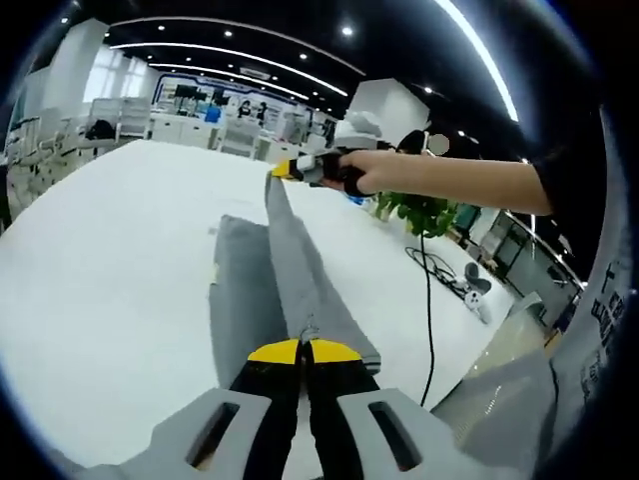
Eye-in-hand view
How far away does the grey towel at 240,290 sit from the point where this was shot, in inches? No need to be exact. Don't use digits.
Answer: eleven inches
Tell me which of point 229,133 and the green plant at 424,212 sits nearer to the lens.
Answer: the green plant at 424,212
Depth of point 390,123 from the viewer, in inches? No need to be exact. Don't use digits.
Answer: one hundred eighteen inches
